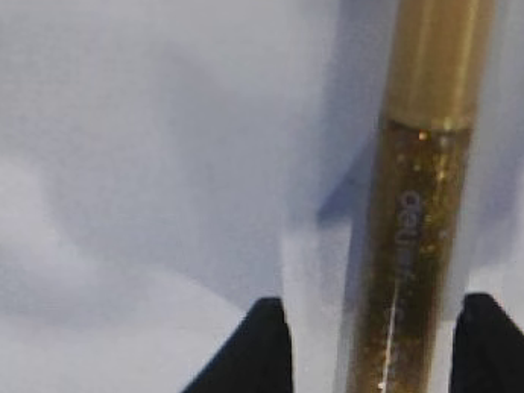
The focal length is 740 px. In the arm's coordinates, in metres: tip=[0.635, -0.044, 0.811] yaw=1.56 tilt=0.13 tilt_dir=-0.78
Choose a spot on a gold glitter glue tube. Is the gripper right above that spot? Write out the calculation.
Gold glitter glue tube: pixel (410, 279)
Where the gripper would land: (368, 305)
Error right in the picture: about 0.007 m
Error up in the picture: about 0.006 m
Picture right, in the arm's axes = (cos(yaw), sin(yaw)) = (cos(1.56), sin(1.56)) = (0.011, 1.000)
Picture up, in the arm's axes = (-sin(yaw), cos(yaw)) = (-1.000, 0.011)
Move = error right * picture right + error up * picture up = 0.007 * (0.011, 1.000) + 0.006 * (-1.000, 0.011) = (-0.006, 0.007) m
Goal = tip + move = (0.635, -0.044) + (-0.006, 0.007) = (0.629, -0.037) m
Distance to move = sqrt((-0.006)^2 + 0.007^2) = 0.009 m
Lined up (within 0.02 m)? 0.009 < 0.02, so yes
